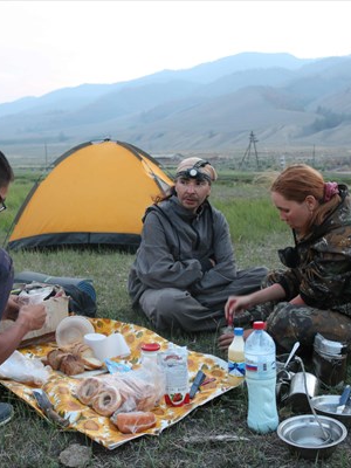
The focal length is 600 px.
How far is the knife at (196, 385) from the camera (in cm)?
324.0
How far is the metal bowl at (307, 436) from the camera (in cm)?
273.8
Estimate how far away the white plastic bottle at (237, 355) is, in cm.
330.9
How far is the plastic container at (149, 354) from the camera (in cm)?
321.5
